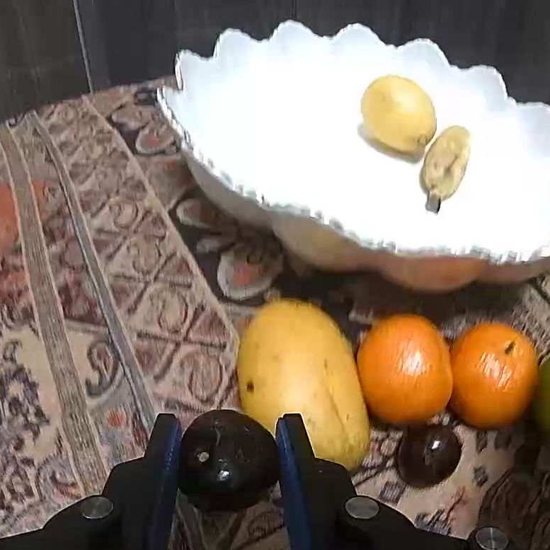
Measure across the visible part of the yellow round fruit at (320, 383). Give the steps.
Physical size ≈ 5.7 cm
Endpoints: (240, 340), (366, 408)
Apparent size = √((366 − 240)² + (408 − 340)²) = 143 px
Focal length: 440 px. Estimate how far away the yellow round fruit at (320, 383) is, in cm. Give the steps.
Depth = focal length × physical size ÷ apparent size = 440 × 5.7 ÷ 143 = 17.5 cm
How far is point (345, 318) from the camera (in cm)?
21.4
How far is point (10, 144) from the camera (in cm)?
32.0
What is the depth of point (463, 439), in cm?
17.2
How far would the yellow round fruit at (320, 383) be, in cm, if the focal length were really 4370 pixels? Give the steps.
Depth = focal length × physical size ÷ apparent size = 4370 × 5.7 ÷ 143 = 174.2 cm
